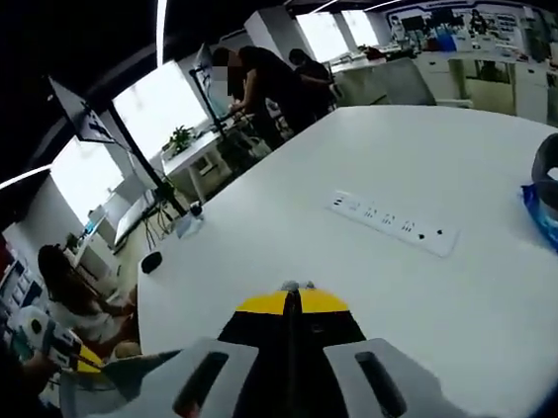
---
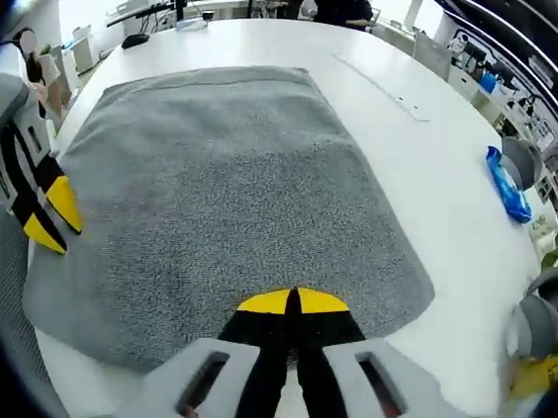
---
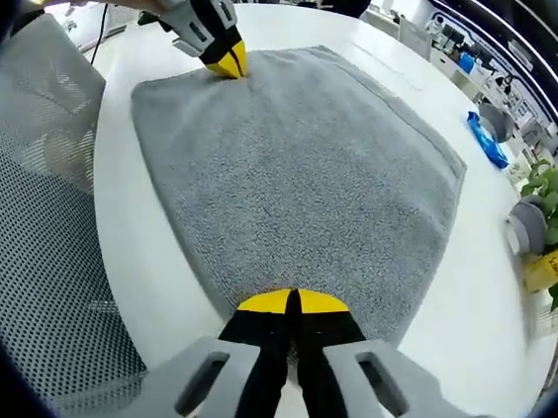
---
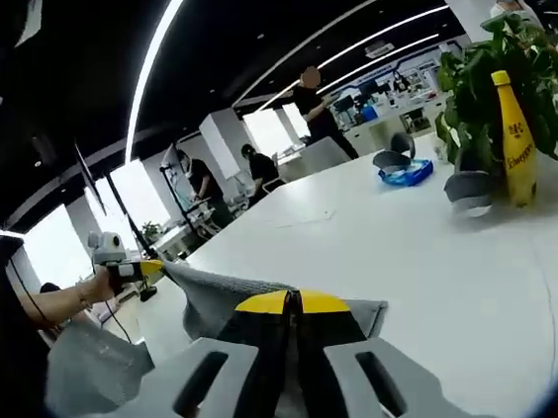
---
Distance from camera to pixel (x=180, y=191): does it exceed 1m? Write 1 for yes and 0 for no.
1

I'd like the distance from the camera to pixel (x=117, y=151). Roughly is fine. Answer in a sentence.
I'd say 3.4m.

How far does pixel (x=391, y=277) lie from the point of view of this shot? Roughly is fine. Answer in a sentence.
I'd estimate 0.3m.

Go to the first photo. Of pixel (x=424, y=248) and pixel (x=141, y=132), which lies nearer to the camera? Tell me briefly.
Pixel (x=424, y=248), I think.

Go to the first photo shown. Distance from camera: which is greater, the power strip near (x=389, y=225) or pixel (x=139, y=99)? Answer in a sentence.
Pixel (x=139, y=99) lies farther out.

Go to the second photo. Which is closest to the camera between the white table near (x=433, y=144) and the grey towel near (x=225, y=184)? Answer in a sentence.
It looks like the grey towel is nearer.

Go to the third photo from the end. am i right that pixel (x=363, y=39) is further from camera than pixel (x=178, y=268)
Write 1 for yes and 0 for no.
1

